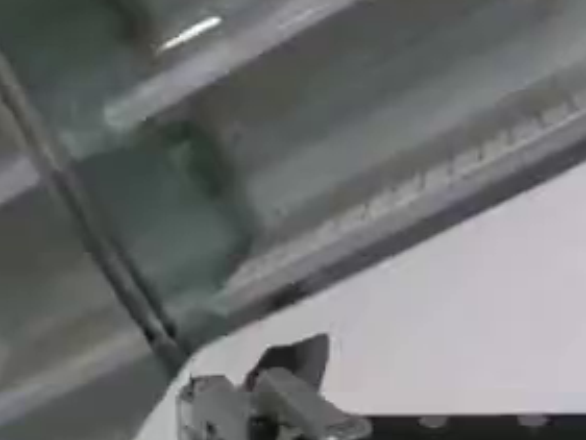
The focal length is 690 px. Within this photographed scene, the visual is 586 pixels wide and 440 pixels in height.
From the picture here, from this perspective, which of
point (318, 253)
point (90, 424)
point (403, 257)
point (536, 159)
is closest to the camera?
point (403, 257)

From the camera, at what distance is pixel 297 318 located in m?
0.706

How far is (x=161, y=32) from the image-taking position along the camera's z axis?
1566mm

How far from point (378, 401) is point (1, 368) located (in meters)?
1.467

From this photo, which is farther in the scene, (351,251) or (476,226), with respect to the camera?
(351,251)

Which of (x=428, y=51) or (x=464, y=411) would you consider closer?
(x=464, y=411)

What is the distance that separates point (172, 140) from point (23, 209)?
46.3 centimetres

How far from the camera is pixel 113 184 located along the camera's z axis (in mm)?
1229

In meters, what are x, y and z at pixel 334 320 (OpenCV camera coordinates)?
(0.040, 0.091, 0.640)

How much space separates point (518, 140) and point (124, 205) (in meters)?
0.672

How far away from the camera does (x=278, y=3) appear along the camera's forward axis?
1494mm

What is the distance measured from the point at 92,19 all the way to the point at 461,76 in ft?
2.495

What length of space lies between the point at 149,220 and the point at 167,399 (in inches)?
24.58

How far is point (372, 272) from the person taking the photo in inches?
27.73

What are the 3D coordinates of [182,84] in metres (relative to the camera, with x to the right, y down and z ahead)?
(-0.172, -0.220, 1.156)

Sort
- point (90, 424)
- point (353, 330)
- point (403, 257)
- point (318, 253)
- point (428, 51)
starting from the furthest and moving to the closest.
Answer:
point (90, 424)
point (428, 51)
point (318, 253)
point (403, 257)
point (353, 330)

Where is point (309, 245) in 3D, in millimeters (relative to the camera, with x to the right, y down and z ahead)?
(34, 43, 1240)

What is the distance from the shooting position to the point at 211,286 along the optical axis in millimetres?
1330

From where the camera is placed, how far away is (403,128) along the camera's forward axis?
58.30 inches

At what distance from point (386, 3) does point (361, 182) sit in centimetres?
38.0

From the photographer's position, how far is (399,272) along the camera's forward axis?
656 millimetres

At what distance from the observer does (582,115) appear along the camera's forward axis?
1.013 meters

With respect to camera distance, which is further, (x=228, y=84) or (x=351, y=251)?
(x=228, y=84)
